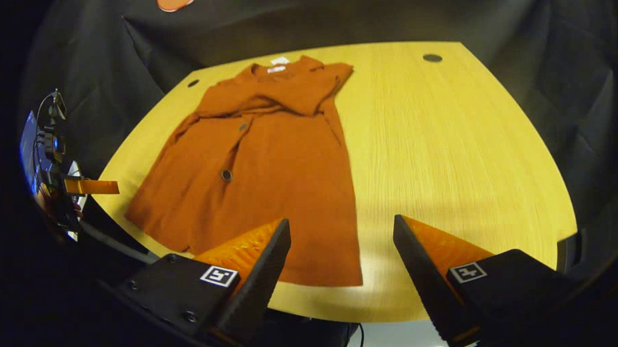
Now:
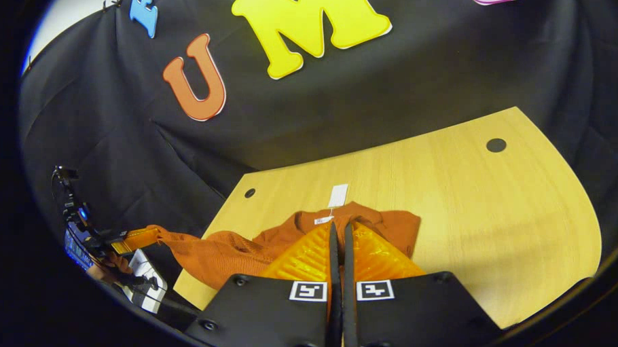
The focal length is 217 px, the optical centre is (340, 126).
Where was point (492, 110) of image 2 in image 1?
[436, 39]
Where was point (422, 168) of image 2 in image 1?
[357, 62]
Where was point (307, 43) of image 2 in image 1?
out of view
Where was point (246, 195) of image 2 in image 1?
[189, 86]
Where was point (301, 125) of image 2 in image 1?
[259, 18]
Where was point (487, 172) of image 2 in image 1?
[420, 73]
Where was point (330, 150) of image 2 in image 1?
[278, 45]
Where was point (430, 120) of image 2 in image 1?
[374, 30]
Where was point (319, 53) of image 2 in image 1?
out of view
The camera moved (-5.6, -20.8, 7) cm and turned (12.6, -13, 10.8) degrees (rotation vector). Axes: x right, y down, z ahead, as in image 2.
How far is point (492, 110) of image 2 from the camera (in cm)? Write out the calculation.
In image 1: (436, 39)
Lens distortion: too large to triangulate
Depth by eye ≈ 50.6 cm
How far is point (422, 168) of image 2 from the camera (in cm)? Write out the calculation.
In image 1: (357, 62)
Lens distortion: too large to triangulate
Depth by eye ≈ 50.5 cm
